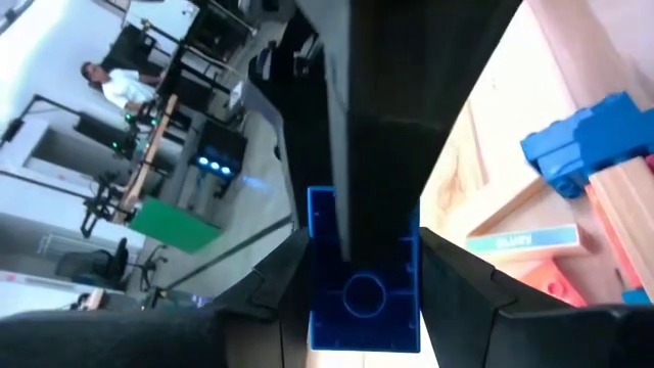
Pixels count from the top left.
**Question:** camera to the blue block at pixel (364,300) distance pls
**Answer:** 9.5 cm

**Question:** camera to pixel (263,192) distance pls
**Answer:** 289.6 cm

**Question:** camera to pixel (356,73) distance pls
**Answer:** 6.7 cm

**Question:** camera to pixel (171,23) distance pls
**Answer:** 432.2 cm

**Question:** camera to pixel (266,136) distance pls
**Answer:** 338.3 cm

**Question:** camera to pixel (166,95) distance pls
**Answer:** 378.2 cm

